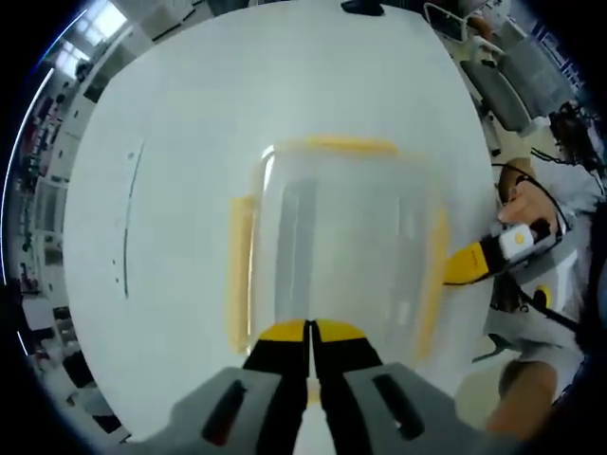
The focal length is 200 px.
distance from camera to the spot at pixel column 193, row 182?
approximately 8.6 inches
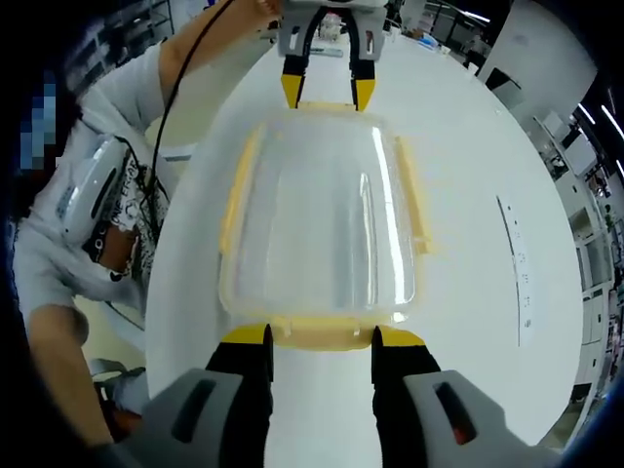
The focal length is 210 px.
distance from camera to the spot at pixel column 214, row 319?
approximately 7.3 inches
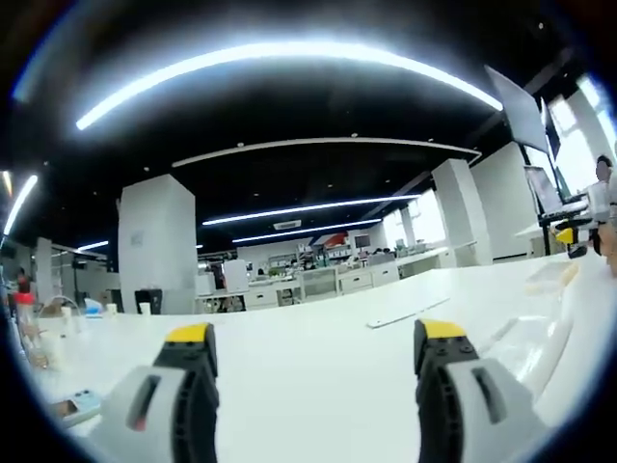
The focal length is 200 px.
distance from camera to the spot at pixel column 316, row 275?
approximately 88.0 inches
